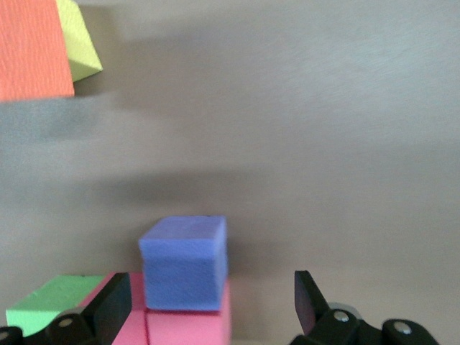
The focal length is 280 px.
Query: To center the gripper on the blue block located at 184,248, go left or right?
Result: left
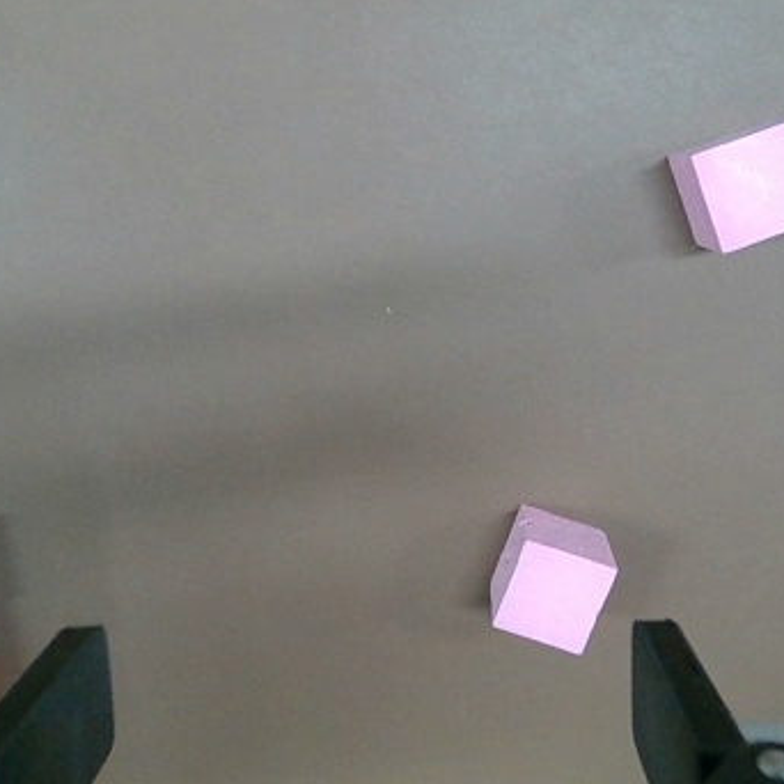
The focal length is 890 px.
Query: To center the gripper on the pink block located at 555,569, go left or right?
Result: right
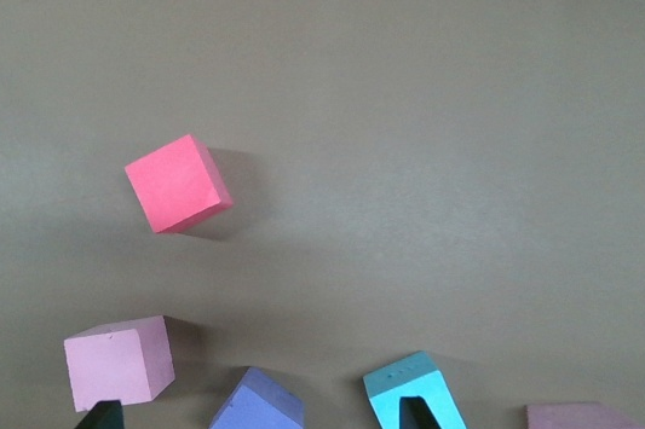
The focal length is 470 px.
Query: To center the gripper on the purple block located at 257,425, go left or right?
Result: left
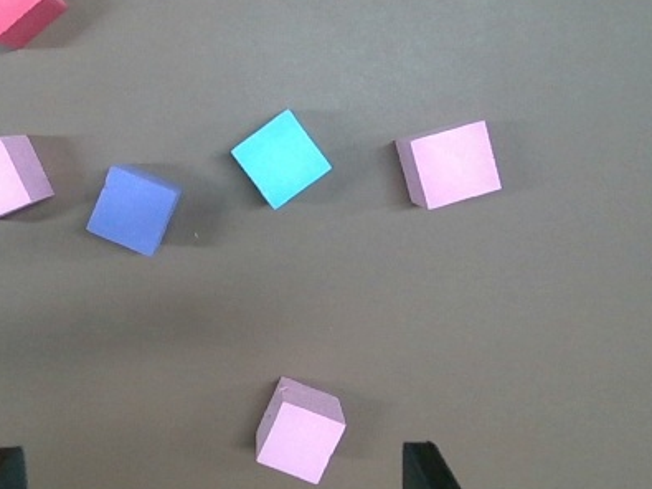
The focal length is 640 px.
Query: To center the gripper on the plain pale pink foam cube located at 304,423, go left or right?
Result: right
